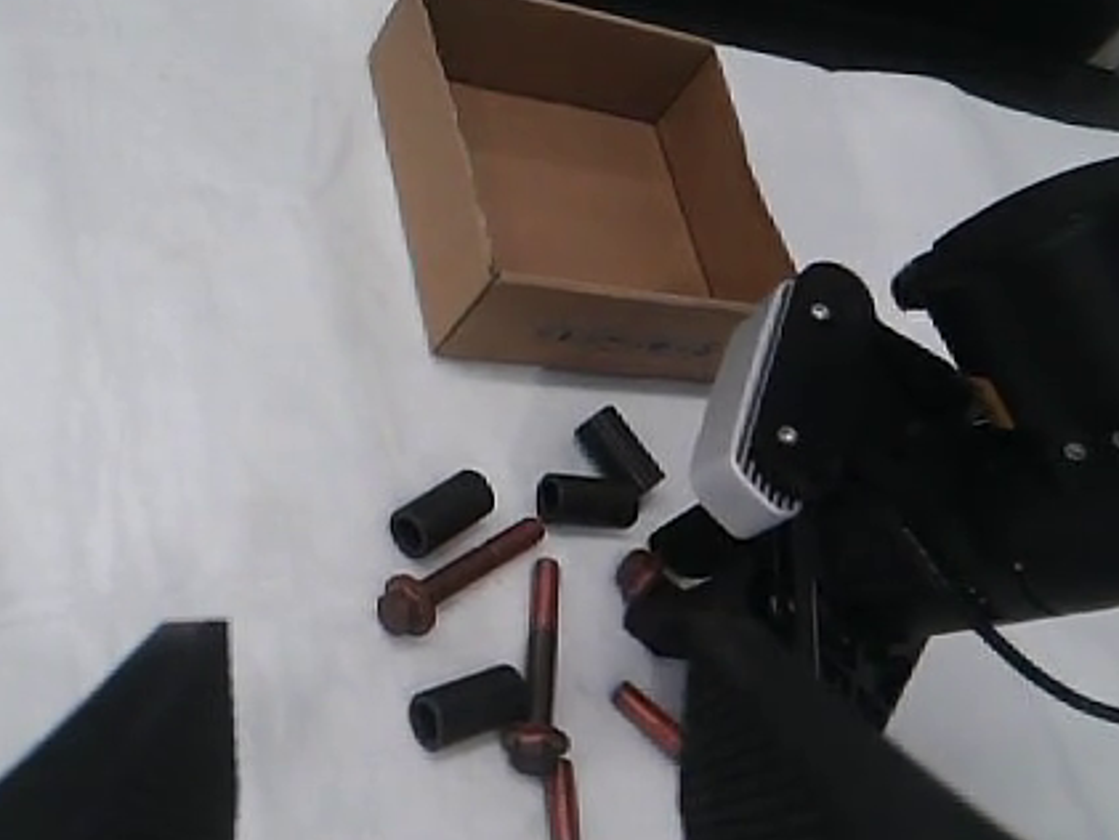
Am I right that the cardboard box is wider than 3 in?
yes
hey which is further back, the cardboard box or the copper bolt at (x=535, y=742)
The cardboard box, by depth.
